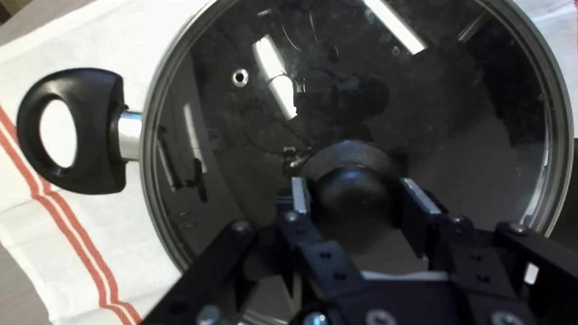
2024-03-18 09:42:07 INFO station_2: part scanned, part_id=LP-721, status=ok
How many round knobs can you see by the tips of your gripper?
I can see one round knob.
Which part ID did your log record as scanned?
The scanned part ID was LP-721.
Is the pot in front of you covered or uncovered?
Covered
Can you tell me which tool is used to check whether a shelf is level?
A spirit level
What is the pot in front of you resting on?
It is resting on a white cloth with red stripes.
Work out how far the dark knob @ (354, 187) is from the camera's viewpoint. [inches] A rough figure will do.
6
